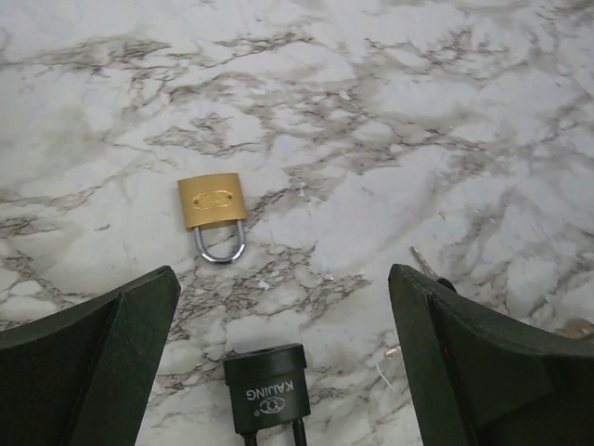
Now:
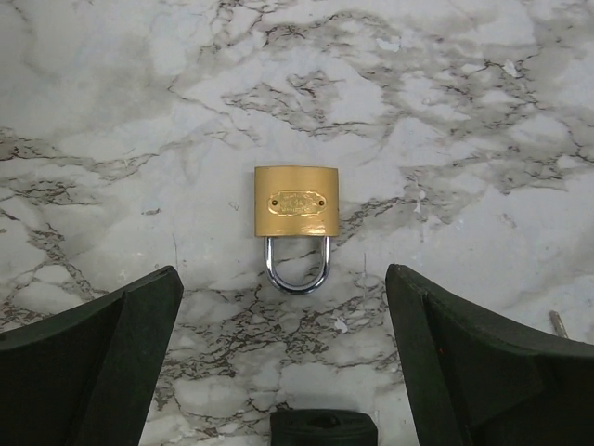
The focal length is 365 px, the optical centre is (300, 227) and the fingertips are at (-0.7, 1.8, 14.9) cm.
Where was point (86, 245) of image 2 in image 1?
[52, 261]
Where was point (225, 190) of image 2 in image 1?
[158, 203]
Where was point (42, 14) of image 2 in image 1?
out of view
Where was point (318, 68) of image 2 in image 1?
[212, 111]
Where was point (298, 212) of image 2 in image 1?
[214, 205]
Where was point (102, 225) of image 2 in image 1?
[63, 244]
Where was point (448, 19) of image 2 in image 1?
[296, 70]
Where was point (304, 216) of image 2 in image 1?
[220, 207]
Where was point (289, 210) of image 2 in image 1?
[208, 205]
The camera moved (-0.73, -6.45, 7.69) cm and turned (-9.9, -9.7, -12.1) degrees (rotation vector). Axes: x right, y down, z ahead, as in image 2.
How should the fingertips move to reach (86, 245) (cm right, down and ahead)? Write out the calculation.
In image 1: (52, 261)
Lens distortion: small
Corrected for the turn = (52, 261) rotated by (9.9, 9.7, 12.1) degrees = (136, 156)
Shift in y = 156 - 245 = -89 px
Pixels from centre = 156 - 227 = -71 px
Depth = (focal length * move down - pixels from centre * move ahead) / shift = (365 * (-6.45) - (-71) * 7.69) / (-89) = (-2354.25 - (-545.99)) / (-89) = -1808.26 / (-89) = 20.3 cm
Right of the camera ≈ -12.1 cm
Down from the camera ≈ 1.0 cm
Offset = (right, down, depth) - fingertips = (-12.1, 1.0, 20.3) - (-0.7, 1.8, 14.9) = (-11.4, -0.8, 5.4) cm
Between the fingers? no
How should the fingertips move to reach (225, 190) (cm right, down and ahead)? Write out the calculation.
In image 1: (158, 203)
Lens distortion: small
Corrected for the turn = (158, 203) rotated by (9.9, 9.7, 12.1) degrees = (236, 119)
Shift in y = 119 - 190 = -71 px
Pixels from centre = 119 - 227 = -108 px
Depth = (focal length * move down - pixels from centre * move ahead) / shift = (365 * (-6.45) - (-108) * 7.69) / (-71) = (-2354.25 - (-830.52)) / (-71) = -1523.73 / (-71) = 21.5 cm
Right of the camera = (x - centre x) * depth / focal length = (225 - 300) * 21.5 / 365 = -4.4 cm
Down from the camera = (y - centre y) * depth / focal length = (190 - 227) * 21.5 / 365 = -2.2 cm
Offset = (right, down, depth) - fingertips = (-4.4, -2.2, 21.5) - (-0.7, 1.8, 14.9) = (-3.7, -4.0, 6.6) cm
Between the fingers? no
